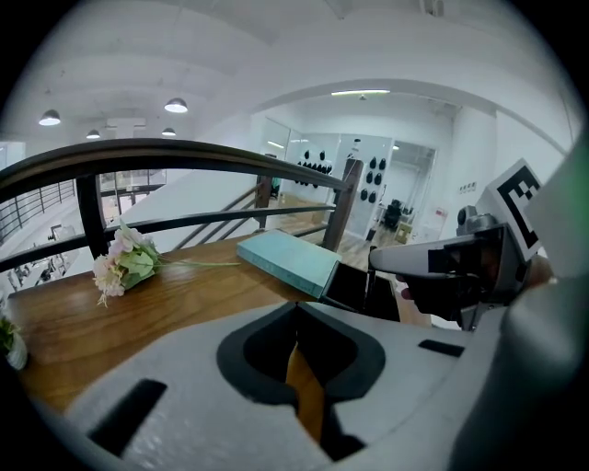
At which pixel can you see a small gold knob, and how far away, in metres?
I can't see the small gold knob here.

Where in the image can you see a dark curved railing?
183,152

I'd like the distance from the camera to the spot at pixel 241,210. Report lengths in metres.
0.55 m.

